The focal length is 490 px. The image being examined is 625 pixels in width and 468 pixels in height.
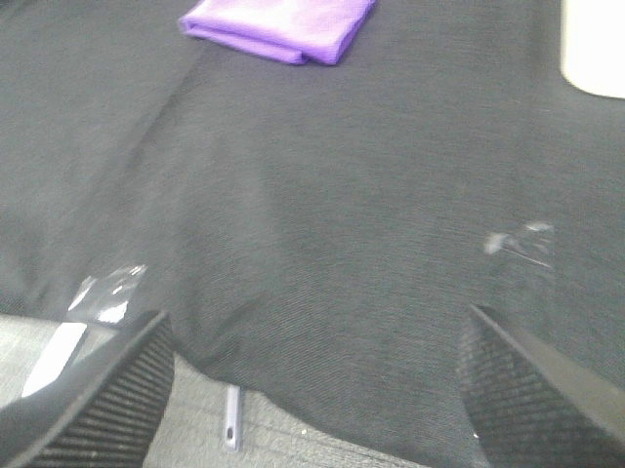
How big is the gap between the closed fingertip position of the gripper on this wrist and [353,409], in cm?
21.0

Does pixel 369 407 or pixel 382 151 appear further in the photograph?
pixel 382 151

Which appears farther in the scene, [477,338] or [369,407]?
[369,407]

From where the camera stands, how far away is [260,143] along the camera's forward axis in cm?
44.0

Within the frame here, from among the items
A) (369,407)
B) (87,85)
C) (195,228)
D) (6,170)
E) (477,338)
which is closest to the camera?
(477,338)

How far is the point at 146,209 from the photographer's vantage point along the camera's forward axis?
16.01 inches

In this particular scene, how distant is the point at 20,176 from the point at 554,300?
0.45 meters

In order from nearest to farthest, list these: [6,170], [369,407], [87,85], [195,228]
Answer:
[369,407]
[195,228]
[6,170]
[87,85]

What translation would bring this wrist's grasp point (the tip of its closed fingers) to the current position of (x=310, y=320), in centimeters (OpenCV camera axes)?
(-0.2, 4.1, 22.2)

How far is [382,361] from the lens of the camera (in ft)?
1.06

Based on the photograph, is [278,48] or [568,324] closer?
[568,324]

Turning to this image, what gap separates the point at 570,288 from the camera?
13.45 inches

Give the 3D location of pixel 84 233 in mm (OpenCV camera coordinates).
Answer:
(-184, 13, 397)

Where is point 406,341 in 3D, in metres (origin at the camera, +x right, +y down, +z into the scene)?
(0.063, 0.084, 0.329)

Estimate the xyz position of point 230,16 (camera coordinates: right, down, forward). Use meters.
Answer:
(-0.089, -0.220, 0.537)

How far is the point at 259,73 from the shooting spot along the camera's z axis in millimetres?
493

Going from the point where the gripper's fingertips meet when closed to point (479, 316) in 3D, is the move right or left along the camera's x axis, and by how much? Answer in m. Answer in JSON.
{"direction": "right", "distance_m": 0.037}

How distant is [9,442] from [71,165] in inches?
16.58

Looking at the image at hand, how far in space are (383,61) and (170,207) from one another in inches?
9.94

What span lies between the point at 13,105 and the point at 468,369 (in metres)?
0.53

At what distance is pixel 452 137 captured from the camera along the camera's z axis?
426 mm

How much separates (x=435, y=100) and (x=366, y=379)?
0.27m

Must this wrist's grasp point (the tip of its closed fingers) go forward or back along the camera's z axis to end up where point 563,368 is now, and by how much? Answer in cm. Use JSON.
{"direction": "back", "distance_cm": 3.3}

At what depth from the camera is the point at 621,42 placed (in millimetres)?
472

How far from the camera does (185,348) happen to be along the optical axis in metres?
0.34

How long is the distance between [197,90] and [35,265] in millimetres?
218

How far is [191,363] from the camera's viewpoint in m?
0.33
